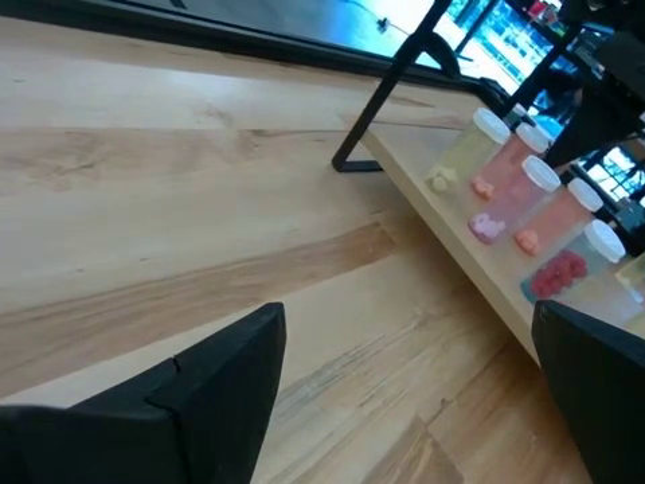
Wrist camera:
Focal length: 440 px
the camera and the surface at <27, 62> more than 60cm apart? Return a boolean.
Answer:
false
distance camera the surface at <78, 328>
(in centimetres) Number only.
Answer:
17.9
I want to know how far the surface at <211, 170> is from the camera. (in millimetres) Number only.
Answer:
273
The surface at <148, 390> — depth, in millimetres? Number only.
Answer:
66
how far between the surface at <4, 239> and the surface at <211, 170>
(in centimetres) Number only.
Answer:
11.2
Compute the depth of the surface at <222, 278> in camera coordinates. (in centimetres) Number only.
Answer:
22.5
